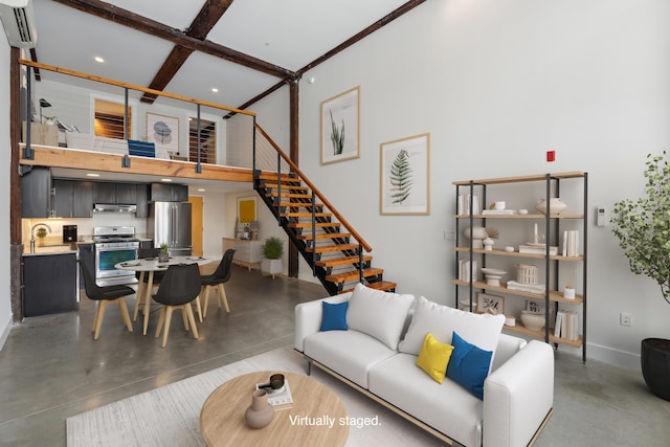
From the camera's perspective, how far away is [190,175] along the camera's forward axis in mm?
5215

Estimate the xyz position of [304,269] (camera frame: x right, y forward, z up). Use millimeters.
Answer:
(-654, 6715, -975)

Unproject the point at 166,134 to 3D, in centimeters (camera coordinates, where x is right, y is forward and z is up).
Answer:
(-432, 815, 229)

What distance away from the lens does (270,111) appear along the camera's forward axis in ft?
24.7

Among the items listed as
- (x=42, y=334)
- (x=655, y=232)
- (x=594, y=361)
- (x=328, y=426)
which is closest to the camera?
(x=328, y=426)

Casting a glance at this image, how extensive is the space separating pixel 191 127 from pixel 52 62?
3.15 metres

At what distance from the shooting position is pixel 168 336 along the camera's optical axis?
3.62 meters

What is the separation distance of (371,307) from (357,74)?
4232 millimetres

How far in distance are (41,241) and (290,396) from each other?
6.53m

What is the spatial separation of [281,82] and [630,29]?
5.81 m

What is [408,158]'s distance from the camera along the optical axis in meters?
4.64

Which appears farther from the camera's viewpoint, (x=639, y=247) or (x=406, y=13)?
(x=406, y=13)

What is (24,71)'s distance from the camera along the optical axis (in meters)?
4.98

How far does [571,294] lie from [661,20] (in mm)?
2521

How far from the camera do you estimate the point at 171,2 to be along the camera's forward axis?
4.53m

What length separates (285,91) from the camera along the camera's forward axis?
23.2ft

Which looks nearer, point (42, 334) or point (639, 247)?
point (639, 247)

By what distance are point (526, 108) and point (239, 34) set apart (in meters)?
4.53

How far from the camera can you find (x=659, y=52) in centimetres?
276

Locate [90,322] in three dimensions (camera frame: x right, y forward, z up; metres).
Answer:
(-3.15, 4.08, -1.28)

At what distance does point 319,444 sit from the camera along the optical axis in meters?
1.42

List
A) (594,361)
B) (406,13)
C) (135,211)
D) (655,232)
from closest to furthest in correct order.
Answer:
1. (655,232)
2. (594,361)
3. (406,13)
4. (135,211)

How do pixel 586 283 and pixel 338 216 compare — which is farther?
pixel 338 216
